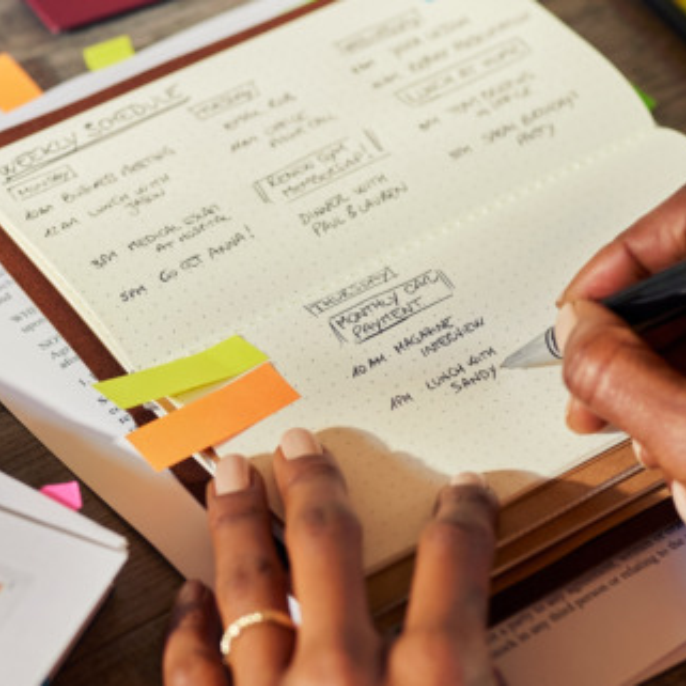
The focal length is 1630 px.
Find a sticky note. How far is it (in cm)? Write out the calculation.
Location: (182, 372)
Opposite edges: (103, 396), (263, 353)
Span in the image = √((263 - 103)² + (396 - 353)²) = 166 px
Actual span ≈ 4.9 cm
Depth = focal length · actual span / span in the image = 1630 · 4.9 / 166 = 48.1 cm
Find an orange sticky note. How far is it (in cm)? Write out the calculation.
Location: (212, 417)
Opposite edges: (139, 451), (287, 383)
Span in the image = √((287 - 139)² + (451 - 383)²) = 163 px
Actual span ≈ 4.7 cm
Depth = focal length · actual span / span in the image = 1630 · 4.7 / 163 = 47.0 cm
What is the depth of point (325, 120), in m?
0.558
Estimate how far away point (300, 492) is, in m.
0.443
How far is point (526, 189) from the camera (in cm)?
53.6
